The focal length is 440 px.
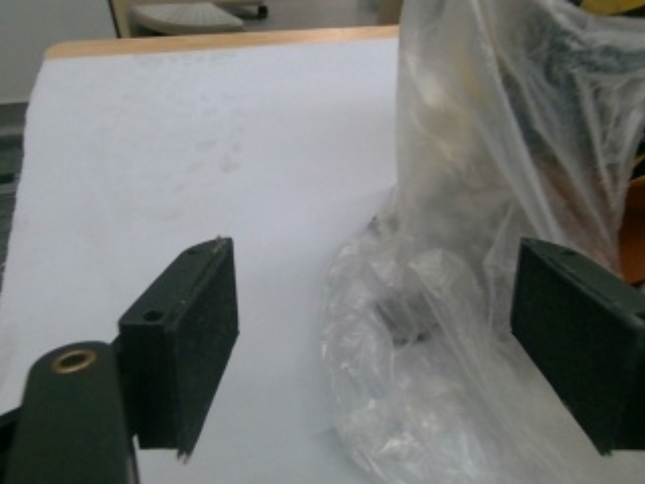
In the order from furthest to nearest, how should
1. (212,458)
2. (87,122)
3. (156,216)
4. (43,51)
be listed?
(43,51)
(87,122)
(156,216)
(212,458)

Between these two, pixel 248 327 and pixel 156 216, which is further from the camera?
pixel 156 216

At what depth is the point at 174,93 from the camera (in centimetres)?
34.4

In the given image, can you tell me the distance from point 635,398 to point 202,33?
191.8 centimetres

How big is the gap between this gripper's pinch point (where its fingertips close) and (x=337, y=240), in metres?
0.131

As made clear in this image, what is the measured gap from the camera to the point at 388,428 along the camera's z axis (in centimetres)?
16.9

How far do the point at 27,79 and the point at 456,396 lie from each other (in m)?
1.472

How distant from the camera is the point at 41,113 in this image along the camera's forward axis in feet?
1.015

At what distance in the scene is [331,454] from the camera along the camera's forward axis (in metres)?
0.164

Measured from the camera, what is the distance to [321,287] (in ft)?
0.721

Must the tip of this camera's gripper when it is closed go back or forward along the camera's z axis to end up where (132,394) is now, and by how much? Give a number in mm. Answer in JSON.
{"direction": "back", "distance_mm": 44}

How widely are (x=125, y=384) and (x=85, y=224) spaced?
19.9 cm

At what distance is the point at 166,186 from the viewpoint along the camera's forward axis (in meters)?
0.265

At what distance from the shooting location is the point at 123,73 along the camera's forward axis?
359mm

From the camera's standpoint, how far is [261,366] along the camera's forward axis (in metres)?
0.188

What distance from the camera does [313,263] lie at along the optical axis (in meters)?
0.231

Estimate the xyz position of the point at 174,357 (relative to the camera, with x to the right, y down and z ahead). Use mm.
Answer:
(-23, 18, 68)

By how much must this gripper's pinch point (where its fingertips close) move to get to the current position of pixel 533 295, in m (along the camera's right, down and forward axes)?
(0.034, 0.004, -0.020)

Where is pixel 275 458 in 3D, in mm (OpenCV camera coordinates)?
(-18, 80, 162)

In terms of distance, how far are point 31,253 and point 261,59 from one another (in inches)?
10.36

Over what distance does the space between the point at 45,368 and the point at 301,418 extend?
0.125m

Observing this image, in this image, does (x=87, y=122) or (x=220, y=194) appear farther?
(x=87, y=122)

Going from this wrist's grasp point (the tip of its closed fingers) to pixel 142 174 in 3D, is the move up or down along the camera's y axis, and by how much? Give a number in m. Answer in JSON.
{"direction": "up", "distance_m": 0.049}

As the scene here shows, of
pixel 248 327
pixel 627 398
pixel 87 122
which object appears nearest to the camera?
pixel 627 398

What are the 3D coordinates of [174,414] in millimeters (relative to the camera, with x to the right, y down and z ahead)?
(-24, 27, 70)

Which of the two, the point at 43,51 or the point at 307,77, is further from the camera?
the point at 43,51
